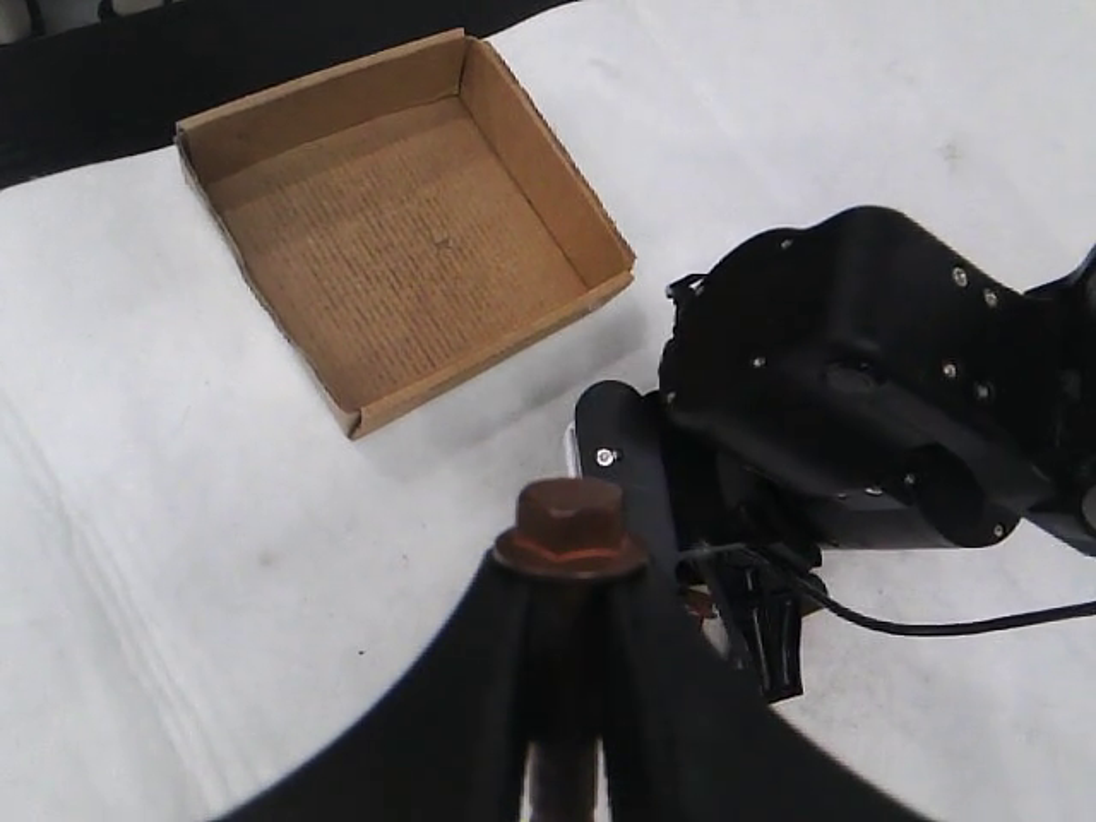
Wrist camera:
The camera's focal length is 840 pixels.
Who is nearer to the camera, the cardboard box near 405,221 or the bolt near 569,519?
The bolt, I think.
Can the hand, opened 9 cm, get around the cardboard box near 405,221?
No.
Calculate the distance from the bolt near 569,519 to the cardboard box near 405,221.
Around 34.2 cm.
